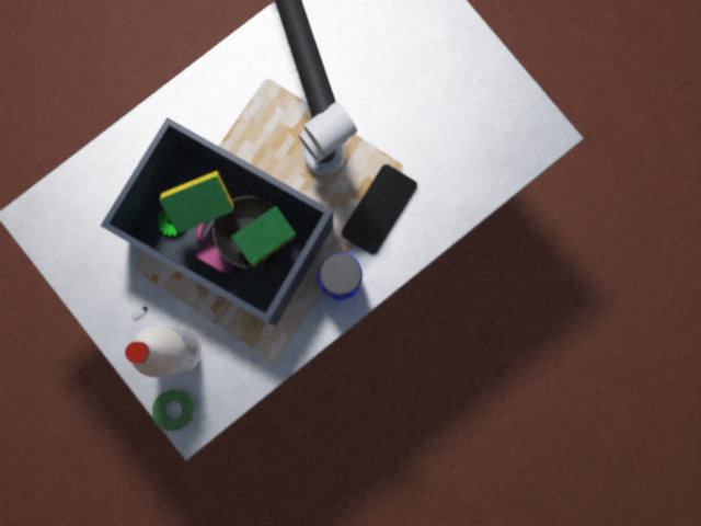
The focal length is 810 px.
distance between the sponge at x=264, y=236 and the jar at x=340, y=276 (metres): 0.14
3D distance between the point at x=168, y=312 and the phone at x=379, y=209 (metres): 0.41
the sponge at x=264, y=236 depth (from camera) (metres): 1.27
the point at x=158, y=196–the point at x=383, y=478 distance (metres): 0.96
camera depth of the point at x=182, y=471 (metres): 1.98
